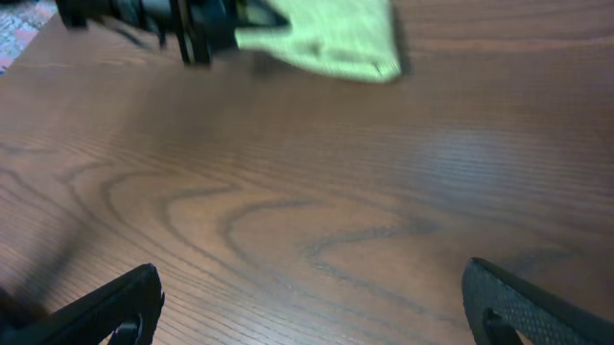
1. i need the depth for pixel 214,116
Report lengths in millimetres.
Somewhere near 391 millimetres.
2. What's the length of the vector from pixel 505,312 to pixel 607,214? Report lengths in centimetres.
That's roughly 21.0 centimetres.
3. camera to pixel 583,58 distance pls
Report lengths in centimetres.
26.0 centimetres.
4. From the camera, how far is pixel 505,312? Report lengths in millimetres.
It's roughly 70 millimetres from the lens.
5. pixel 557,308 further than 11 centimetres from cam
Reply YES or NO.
NO
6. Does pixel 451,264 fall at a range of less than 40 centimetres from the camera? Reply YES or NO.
YES
